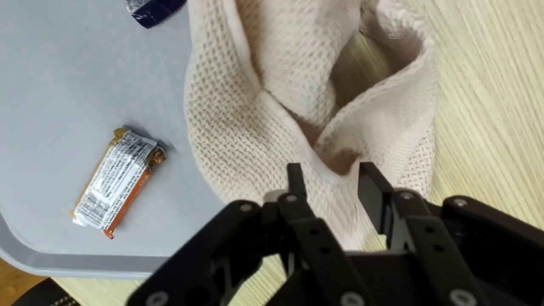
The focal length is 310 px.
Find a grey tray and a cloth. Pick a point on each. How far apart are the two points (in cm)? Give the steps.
Grey tray: pixel (93, 70), depth: about 25.9 cm
Cloth: pixel (267, 120), depth: about 22.8 cm
Gap across the image: about 15.2 cm
Depth gap = 25.9 - 22.8 = 3.1 cm
Distance = sqrt(gap across the image^2 + depth gap^2) = sqrt(15.2^2 + 3.1^2) = 15.5 cm
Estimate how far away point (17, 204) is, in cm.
33.6
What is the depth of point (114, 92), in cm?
26.5
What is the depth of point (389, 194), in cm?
13.3
